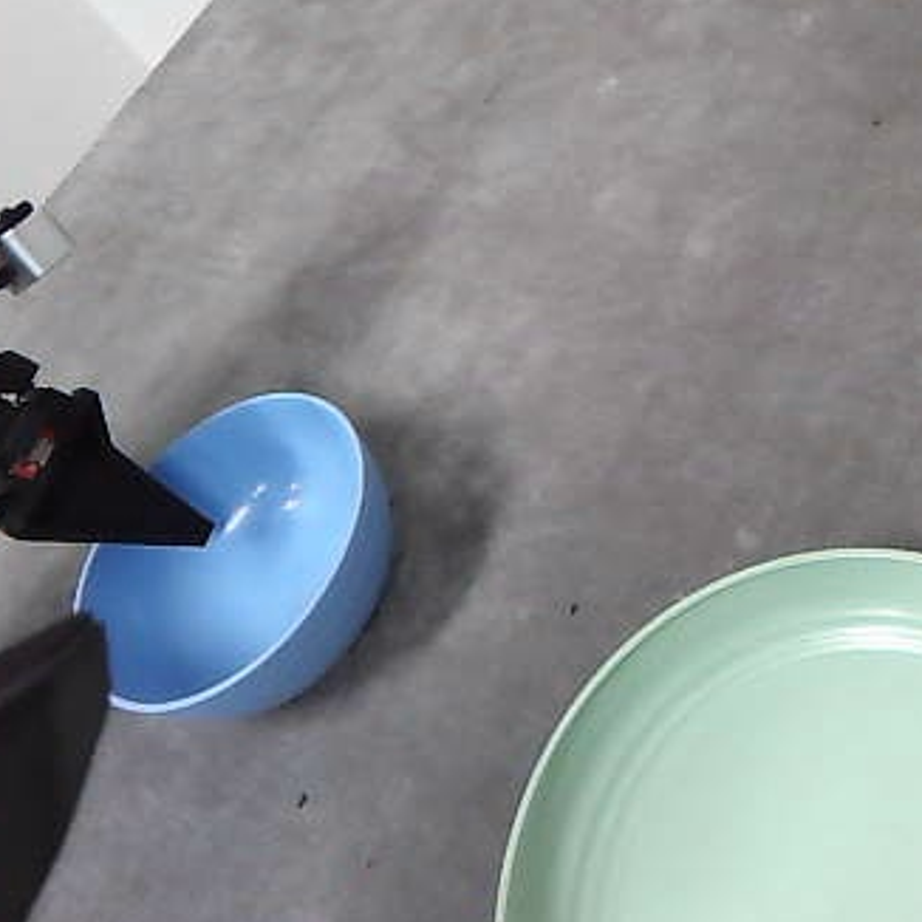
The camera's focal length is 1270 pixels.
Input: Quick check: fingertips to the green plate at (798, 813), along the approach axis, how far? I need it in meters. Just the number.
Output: 0.196
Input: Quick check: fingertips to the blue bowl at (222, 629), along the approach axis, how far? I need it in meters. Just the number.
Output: 0.336
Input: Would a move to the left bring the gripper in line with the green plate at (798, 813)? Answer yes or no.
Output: no
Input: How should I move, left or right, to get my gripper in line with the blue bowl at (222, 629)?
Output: left
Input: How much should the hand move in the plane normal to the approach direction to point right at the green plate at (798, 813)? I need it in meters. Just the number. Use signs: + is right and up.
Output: (0.065, -0.193)
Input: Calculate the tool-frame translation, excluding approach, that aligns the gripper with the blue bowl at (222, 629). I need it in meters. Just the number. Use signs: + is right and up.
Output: (-0.143, -0.222)
